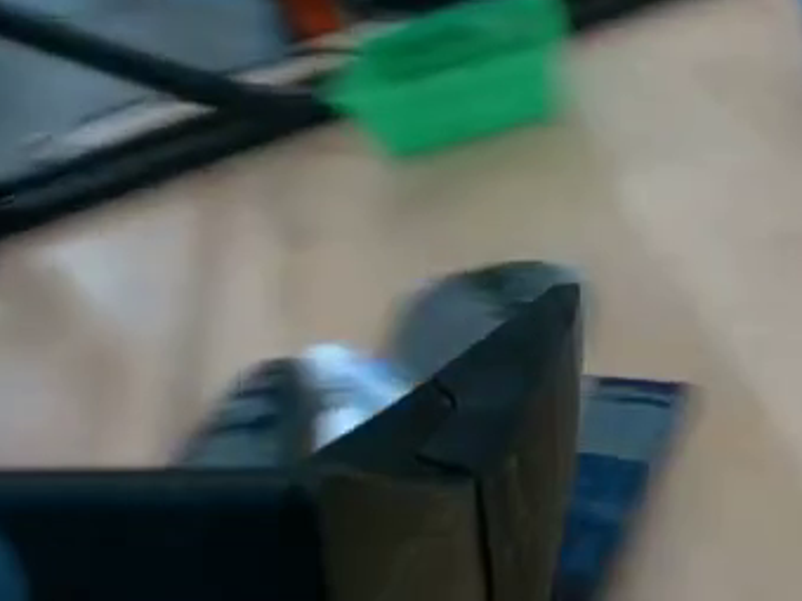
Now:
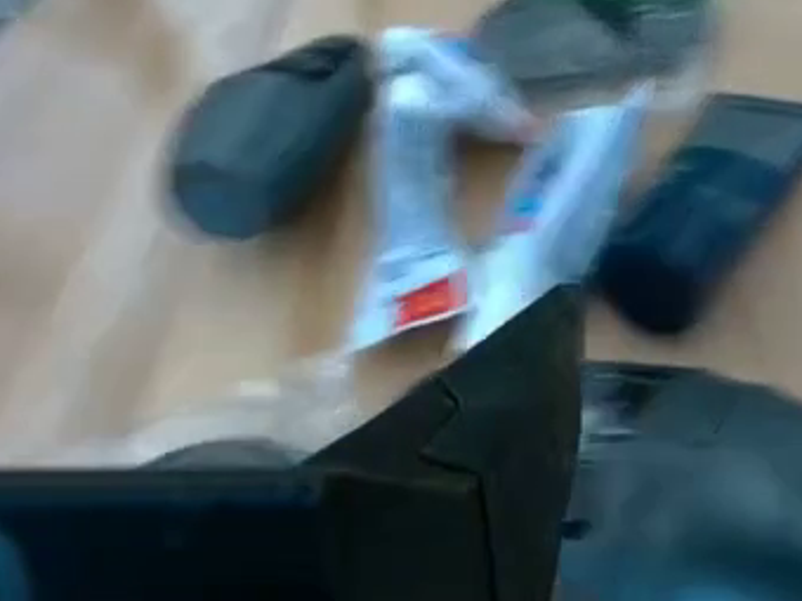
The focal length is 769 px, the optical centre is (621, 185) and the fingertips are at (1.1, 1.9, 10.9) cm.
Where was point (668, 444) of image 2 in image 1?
out of view
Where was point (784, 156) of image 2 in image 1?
[645, 451]
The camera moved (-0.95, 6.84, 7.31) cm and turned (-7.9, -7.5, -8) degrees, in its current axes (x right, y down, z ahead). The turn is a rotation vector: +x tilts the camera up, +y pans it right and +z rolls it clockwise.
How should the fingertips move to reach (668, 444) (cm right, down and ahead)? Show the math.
Same point in image 1: out of view, so can't triangulate
Depth by eye: about 12.8 cm
Right of the camera = (x - centre x) * depth / focal length = (668 - 621) * 12.8 / 769 = 0.8 cm
Down from the camera = (y - centre y) * depth / focal length = (444 - 185) * 12.8 / 769 = 4.3 cm
Offset = (right, down, depth) - fingertips = (0.8, 4.3, 12.8) - (1.1, 1.9, 10.9) = (-0.3, 2.4, 1.9) cm
Would the fingertips close on that exact spot? no
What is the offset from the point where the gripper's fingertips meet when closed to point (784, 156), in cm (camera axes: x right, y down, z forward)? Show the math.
Same point in image 1: (645, 451)
Lens distortion: small
Corrected for the turn = (645, 451) rotated by (7.9, 7.5, 8) degrees = (715, 347)
Disparity in y = 347 - 156 = 191 px
Pixels from centre = 347 - 185 = 162 px
Depth = (focal length * move down - pixels from centre * move ahead) / disparity = (769 * 6.84 - 162 * 7.31) / 191 = (5259.96 - 1184.22) / 191 = 4075.74 / 191 = 21.3 cm
Right of the camera = (x - centre x) * depth / focal length = (784 - 621) * 21.3 / 769 = 4.5 cm
Down from the camera = (y - centre y) * depth / focal length = (156 - 185) * 21.3 / 769 = -0.8 cm
Offset = (right, down, depth) - fingertips = (4.5, -0.8, 21.3) - (1.1, 1.9, 10.9) = (3.4, -2.7, 10.4) cm
Would the fingertips close on that exact spot? no
